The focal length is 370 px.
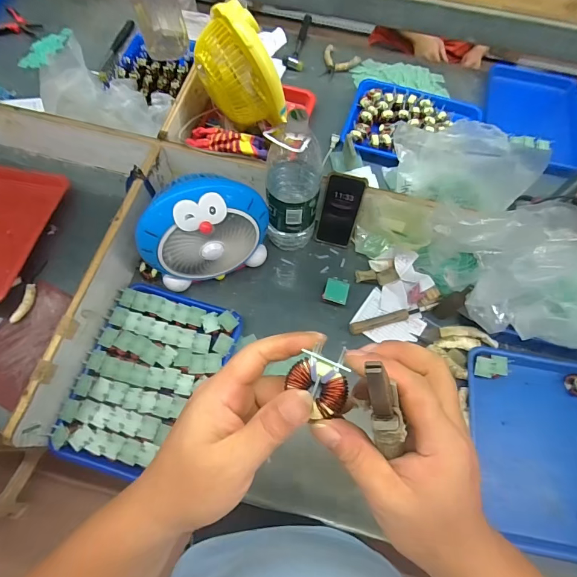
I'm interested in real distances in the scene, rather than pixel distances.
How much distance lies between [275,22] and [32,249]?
970mm

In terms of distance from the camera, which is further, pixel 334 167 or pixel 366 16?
pixel 334 167

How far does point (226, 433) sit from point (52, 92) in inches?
34.56

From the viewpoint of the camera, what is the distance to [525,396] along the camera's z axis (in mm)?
733

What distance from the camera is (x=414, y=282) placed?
0.781 metres

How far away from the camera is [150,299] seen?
2.430 ft

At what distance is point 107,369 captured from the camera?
2.246 ft

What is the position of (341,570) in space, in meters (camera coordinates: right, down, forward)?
(0.050, 0.269, 0.357)

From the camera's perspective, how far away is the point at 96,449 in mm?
632

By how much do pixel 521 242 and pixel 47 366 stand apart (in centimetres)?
78.8

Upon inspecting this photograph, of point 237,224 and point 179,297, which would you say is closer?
point 237,224

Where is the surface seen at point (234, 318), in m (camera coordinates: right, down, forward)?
(-0.105, 0.060, 0.732)

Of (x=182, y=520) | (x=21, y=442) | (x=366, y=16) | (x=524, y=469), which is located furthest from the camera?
(x=524, y=469)

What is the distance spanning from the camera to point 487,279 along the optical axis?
626 millimetres

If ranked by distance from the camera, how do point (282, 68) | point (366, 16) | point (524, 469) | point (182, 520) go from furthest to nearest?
point (282, 68), point (524, 469), point (366, 16), point (182, 520)

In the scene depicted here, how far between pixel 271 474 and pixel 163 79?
3.256 ft

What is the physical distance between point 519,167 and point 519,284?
11.59 inches

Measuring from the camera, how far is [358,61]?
3.611ft

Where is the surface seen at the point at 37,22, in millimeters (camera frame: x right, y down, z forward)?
(-771, -817, 1149)

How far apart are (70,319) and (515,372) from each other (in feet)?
2.732

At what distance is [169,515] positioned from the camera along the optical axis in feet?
0.755

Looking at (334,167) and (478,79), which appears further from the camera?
(478,79)

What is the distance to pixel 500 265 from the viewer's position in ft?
1.935
